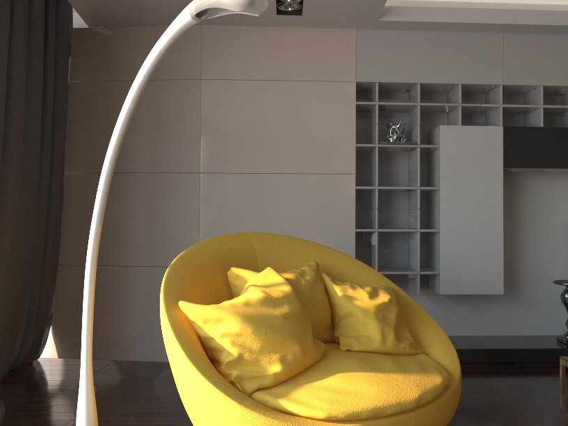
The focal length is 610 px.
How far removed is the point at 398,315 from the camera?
3072mm

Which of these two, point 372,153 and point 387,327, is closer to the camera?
point 387,327

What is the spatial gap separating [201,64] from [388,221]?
1907 mm

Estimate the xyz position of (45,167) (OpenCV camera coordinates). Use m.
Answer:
(-1.58, -0.31, 4.18)

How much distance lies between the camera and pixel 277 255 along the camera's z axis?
330 centimetres

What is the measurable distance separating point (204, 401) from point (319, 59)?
2997mm

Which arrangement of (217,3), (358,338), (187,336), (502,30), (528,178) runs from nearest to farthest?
(217,3) < (187,336) < (358,338) < (502,30) < (528,178)

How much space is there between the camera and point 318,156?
4.56 meters

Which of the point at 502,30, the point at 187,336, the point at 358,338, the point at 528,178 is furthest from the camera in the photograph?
the point at 528,178

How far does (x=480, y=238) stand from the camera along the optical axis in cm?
456

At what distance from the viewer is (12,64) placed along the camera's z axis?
3.55 metres

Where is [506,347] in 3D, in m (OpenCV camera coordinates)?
(1.66, 1.00, 4.51)

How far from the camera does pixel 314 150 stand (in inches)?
180

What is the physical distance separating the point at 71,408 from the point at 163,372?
85 cm

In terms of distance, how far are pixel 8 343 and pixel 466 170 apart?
3.33 metres

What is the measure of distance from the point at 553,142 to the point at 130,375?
3.52 m

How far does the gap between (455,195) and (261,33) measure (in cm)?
191

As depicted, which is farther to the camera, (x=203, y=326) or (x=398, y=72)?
(x=398, y=72)

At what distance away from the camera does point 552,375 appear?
4125mm

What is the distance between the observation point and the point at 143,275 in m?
4.63

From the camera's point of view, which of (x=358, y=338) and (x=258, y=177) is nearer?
(x=358, y=338)

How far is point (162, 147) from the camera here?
4610 mm

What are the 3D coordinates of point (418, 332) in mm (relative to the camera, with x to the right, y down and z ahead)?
(701, 625, 3180)
